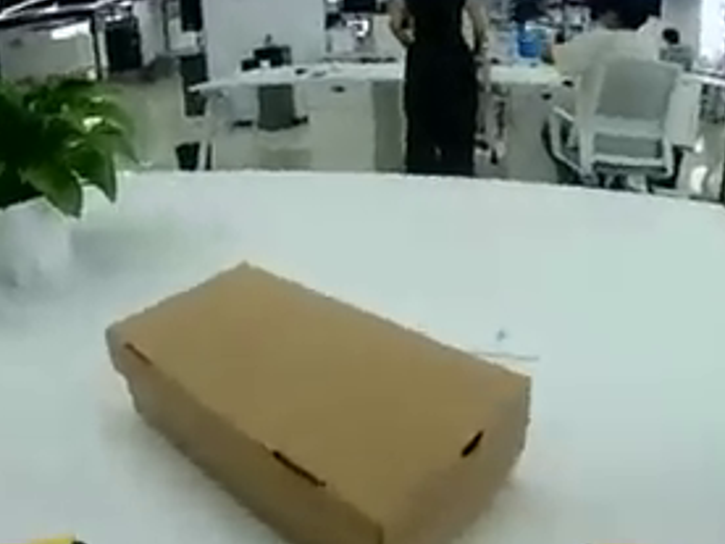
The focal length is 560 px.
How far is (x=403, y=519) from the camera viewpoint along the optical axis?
0.255m

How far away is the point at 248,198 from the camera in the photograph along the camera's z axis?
3.269 ft

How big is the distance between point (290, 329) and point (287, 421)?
0.106m

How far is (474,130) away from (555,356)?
245.5 cm

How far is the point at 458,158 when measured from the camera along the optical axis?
2.840 metres

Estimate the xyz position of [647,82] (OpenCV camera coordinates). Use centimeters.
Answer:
(119.1, -79.3, 199.4)

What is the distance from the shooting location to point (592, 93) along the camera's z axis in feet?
6.705

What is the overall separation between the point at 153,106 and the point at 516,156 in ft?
11.967

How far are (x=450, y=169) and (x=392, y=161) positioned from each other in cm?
55.7

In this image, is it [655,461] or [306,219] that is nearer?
[655,461]

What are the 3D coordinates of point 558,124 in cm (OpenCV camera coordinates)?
(96.3, -72.3, 253.5)

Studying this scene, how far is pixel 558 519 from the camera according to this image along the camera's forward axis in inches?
13.42

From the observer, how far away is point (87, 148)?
698mm

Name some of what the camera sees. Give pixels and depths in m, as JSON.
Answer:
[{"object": "box", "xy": [321, 411], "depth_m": 0.319}]

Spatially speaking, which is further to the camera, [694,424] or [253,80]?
[253,80]

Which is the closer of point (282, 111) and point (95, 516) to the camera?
point (95, 516)

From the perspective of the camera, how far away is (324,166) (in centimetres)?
330.7

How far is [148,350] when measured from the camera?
383 mm
